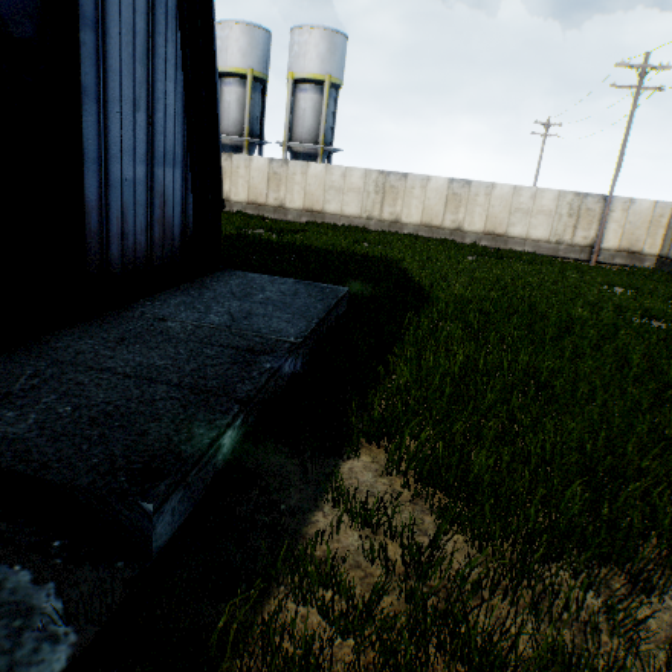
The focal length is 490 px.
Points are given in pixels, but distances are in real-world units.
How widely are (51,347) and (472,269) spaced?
49.3 feet

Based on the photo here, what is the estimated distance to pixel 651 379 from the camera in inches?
357

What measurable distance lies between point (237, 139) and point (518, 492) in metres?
35.6

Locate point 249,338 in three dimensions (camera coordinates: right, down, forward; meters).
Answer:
(-1.28, 0.02, 7.18)

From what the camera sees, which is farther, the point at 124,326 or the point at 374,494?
the point at 124,326

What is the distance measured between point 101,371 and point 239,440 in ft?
5.89

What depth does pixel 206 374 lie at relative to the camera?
19.0 feet

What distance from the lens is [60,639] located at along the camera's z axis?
3015 mm

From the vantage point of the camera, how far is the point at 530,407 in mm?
7293

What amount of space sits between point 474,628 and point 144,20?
9239mm

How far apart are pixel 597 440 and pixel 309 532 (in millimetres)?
3975

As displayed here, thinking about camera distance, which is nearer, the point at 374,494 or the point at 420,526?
the point at 420,526

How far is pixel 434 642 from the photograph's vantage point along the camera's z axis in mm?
3561

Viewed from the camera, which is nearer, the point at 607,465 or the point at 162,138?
the point at 607,465

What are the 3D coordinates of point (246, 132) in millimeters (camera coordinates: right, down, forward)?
(-6632, -15110, 35491)

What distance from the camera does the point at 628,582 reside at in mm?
4307

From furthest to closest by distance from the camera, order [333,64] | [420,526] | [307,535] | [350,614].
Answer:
[333,64]
[420,526]
[307,535]
[350,614]

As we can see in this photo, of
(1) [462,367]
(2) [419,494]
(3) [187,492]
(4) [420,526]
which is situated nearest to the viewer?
(3) [187,492]

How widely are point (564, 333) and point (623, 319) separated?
2.40m

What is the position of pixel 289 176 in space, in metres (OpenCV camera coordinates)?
(-2.92, -9.94, 29.90)

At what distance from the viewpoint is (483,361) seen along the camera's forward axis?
326 inches

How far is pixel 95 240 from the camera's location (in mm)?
7532

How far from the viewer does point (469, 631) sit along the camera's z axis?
3265 mm
